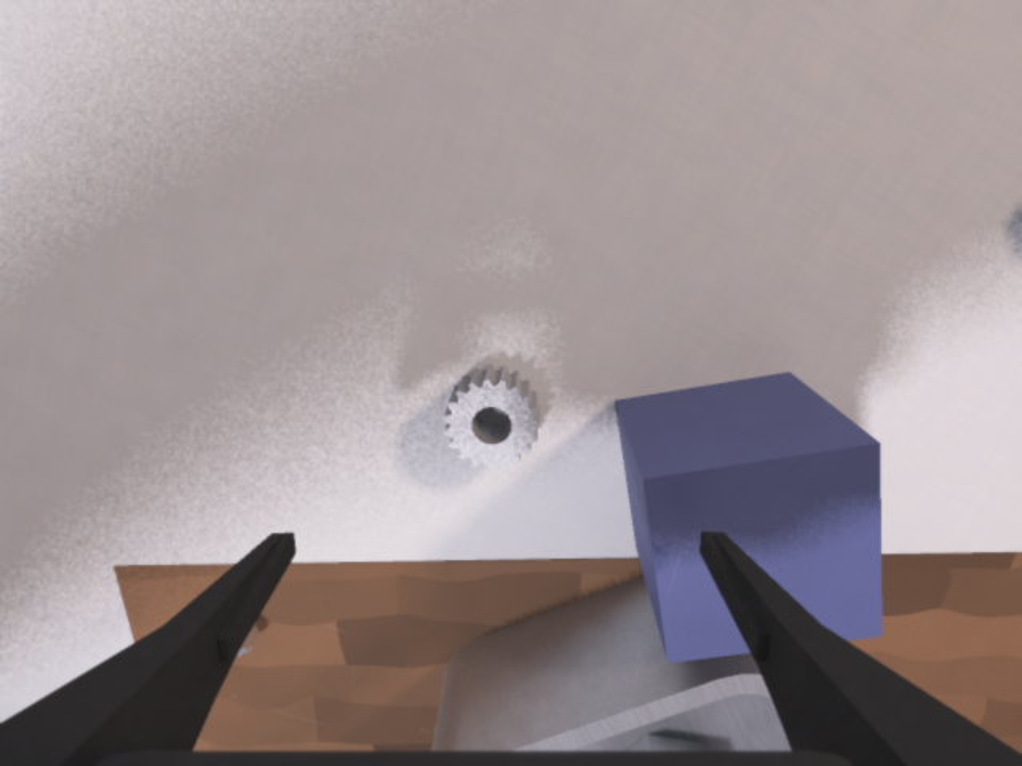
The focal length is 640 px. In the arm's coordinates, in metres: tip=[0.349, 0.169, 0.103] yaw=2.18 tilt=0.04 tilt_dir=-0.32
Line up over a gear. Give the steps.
Gear: at (487, 434)
Where the gripper would land: (505, 453)
Offset right in the picture ~ -0.006 m
Offset up in the picture ~ 0.003 m
Picture right, in the arm's axes = (cos(yaw), sin(yaw)) = (cos(2.18), sin(2.18)) = (-0.572, 0.820)
Picture up, in the arm's axes = (-sin(yaw), cos(yaw)) = (-0.820, -0.572)
Move = offset right * picture right + offset up * picture up = -0.006 * (-0.572, 0.820) + 0.003 * (-0.820, -0.572) = (0.001, -0.007) m
Target = tip + move = (0.349, 0.169) + (0.001, -0.007) = (0.350, 0.162) m
Length of the move = sqrt(0.001**2 + (-0.007)**2) = 0.007 m
Lined up before moving (within 0.02 m)? 0.007 < 0.02, so yes
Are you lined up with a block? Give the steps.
Block: at (757, 493)
Where the gripper would land: (505, 453)
Offset right in the picture ~ 0.057 m
Offset up in the picture ~ 0.008 m (measured parallel to the ground, though from here the point appears below the landing spot)
Picture right, in the arm's axes = (cos(yaw), sin(yaw)) = (cos(2.18), sin(2.18)) = (-0.572, 0.820)
Picture up, in the arm's axes = (-sin(yaw), cos(yaw)) = (-0.820, -0.572)
Move = offset right * picture right + offset up * picture up = 0.057 * (-0.572, 0.820) + 0.008 * (-0.820, -0.572) = (-0.039, 0.042) m
Target = tip + move = (0.349, 0.169) + (-0.039, 0.042) = (0.310, 0.211) m
Length of the move = sqrt((-0.039)**2 + 0.042**2) = 0.057 m
Lined up (within 0.02 m)? 0.057 >= 0.02, so no
